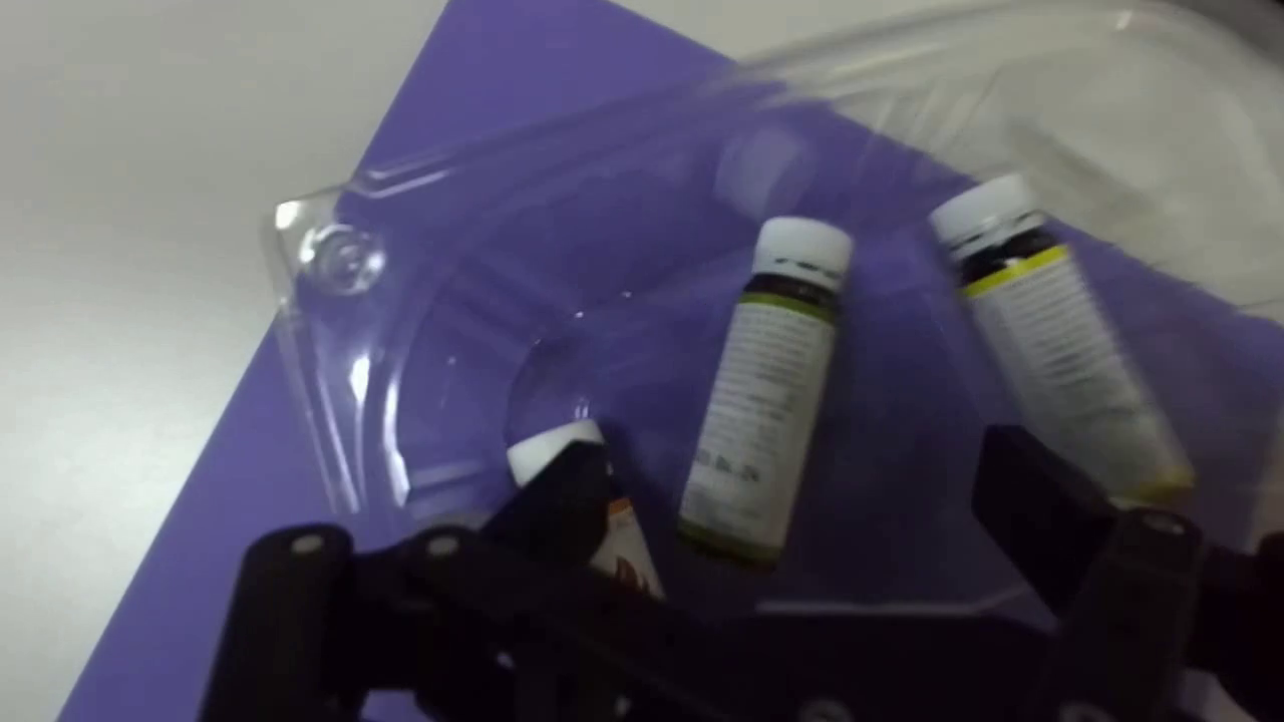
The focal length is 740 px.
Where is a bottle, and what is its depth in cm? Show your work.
Pixel: (773, 367)
Edge pixels: (723, 557), (812, 220)
Apparent size = √((812 − 723)² + (557 − 220)²) = 349 px
Actual size ≈ 7.9 cm
Depth = focal length × actual size / apparent size = 740 × 7.9 / 349 = 16.8 cm
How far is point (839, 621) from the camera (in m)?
0.095
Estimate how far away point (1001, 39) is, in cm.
21.7
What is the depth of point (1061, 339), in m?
0.173
